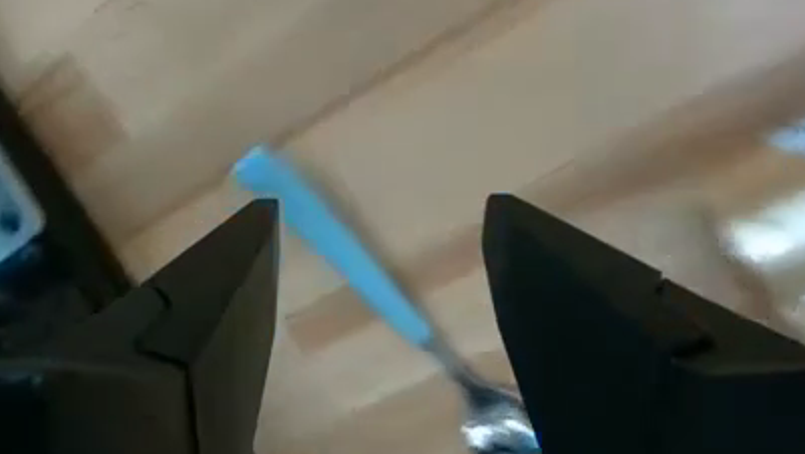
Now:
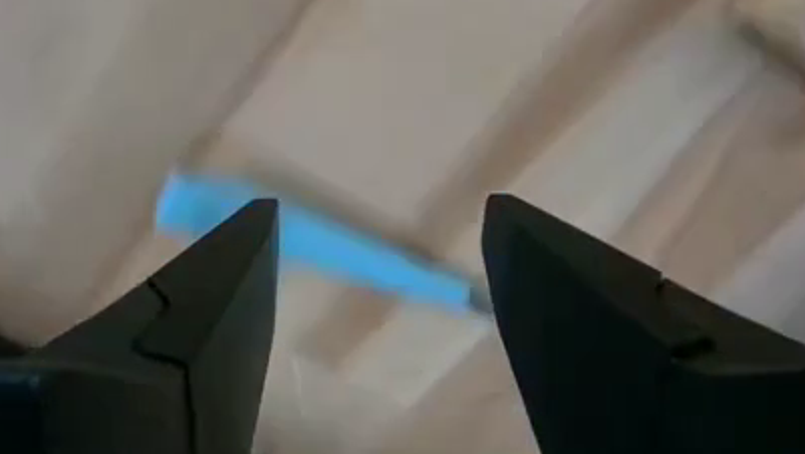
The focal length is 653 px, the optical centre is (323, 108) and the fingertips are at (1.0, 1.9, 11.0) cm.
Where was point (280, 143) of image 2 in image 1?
[337, 157]
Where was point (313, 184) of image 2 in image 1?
[345, 195]
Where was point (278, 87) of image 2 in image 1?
[352, 117]
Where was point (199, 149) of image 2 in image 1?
[283, 139]
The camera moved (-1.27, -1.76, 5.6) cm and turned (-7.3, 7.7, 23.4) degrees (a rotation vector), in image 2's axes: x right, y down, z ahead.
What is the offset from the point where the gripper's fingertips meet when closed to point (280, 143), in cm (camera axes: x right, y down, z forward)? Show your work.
Same point in image 1: (337, 157)
Lens distortion: small
With the camera's turn undone = (337, 157) rotated by (7.3, -7.7, -23.4) degrees = (253, 84)
Shift in y = 84 - 143 = -59 px
Pixels from centre = 84 - 108 = -24 px
Depth = (focal length · move down - pixels from centre · move ahead) / shift = (653 · (-1.76) - (-24) · 5.6) / (-59) = (-1149.28 - (-134.4)) / (-59) = -1014.88 / (-59) = 17.2 cm
Right of the camera = (x - centre x) · depth / focal length = (280 - 323) · 17.2 / 653 = -1.1 cm
Down from the camera = (y - centre y) · depth / focal length = (143 - 108) · 17.2 / 653 = 0.9 cm
From the fingertips = (right, down, depth) - fingertips = (-1.1, 0.9, 17.2) - (1.0, 1.9, 11.0) = (-2.1, -1.0, 6.2) cm
Between the fingers? no
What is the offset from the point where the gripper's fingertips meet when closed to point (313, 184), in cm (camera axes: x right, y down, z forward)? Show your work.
Same point in image 1: (345, 195)
Lens distortion: small
With the camera's turn undone = (345, 195) rotated by (7.3, -7.7, -23.4) degrees = (275, 115)
Shift in y = 115 - 184 = -69 px
Pixels from centre = 115 - 108 = 7 px
Depth = (focal length · move down - pixels from centre · move ahead) / shift = (653 · (-1.76) - 7 · 5.6) / (-69) = (-1149.28 - 39.2) / (-69) = -1188.48 / (-69) = 17.2 cm
Right of the camera = (x - centre x) · depth / focal length = (313 - 323) · 17.2 / 653 = -0.3 cm
Down from the camera = (y - centre y) · depth / focal length = (184 - 108) · 17.2 / 653 = 2.0 cm
From the fingertips = (right, down, depth) - fingertips = (-0.3, 2.0, 17.2) - (1.0, 1.9, 11.0) = (-1.3, 0.1, 6.2) cm
Between the fingers? no
